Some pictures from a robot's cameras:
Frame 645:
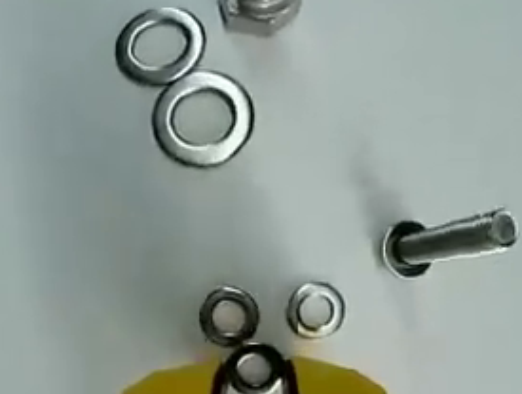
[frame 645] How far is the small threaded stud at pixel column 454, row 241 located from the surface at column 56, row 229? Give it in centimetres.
12.8

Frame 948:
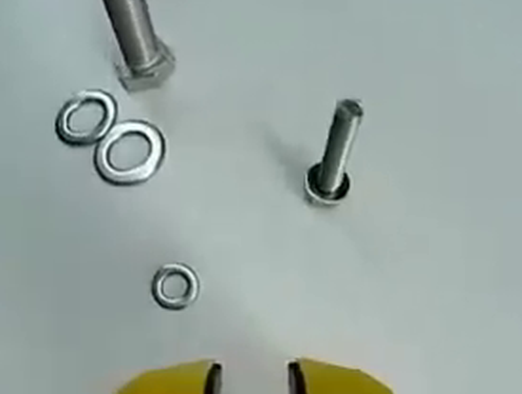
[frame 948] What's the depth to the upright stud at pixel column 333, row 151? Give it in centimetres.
14.2

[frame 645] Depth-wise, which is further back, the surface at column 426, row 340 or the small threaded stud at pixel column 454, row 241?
surface at column 426, row 340

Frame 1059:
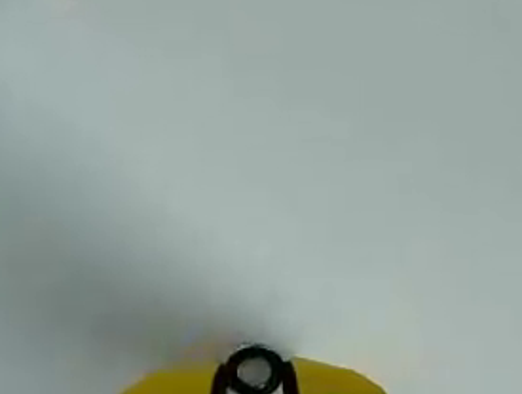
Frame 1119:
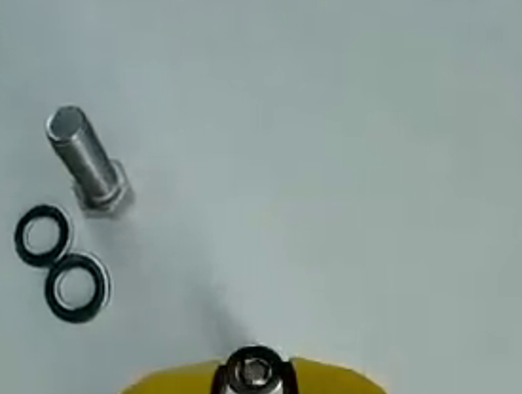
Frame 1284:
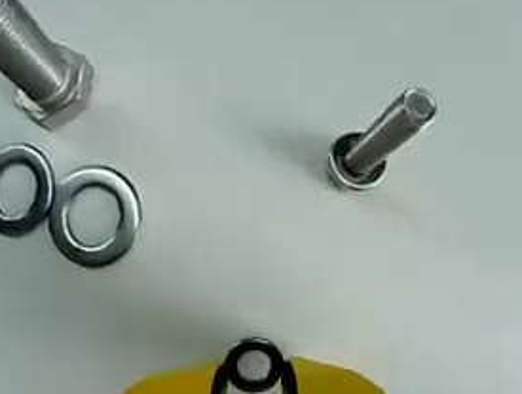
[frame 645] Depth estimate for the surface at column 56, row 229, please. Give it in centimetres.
13.0

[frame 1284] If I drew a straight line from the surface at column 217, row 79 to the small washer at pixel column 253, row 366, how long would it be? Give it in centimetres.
10.4

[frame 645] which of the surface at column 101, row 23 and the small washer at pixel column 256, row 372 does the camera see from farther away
surface at column 101, row 23

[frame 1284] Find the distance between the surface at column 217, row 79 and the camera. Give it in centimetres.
14.6

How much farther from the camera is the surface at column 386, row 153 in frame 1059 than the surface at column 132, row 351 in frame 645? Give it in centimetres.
2.5

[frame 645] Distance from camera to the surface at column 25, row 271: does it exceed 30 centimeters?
Nope

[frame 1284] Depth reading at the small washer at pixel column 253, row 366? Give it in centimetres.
12.9

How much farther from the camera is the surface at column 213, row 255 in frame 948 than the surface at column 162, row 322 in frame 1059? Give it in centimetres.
3.5

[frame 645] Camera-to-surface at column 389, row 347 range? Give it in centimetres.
12.8

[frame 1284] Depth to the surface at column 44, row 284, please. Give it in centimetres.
13.0

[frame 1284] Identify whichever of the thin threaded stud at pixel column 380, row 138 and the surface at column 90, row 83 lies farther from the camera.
surface at column 90, row 83

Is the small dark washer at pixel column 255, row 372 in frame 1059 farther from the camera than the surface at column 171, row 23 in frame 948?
Nope

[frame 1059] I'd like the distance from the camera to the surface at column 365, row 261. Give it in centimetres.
13.8

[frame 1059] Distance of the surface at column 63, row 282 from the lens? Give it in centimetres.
13.1

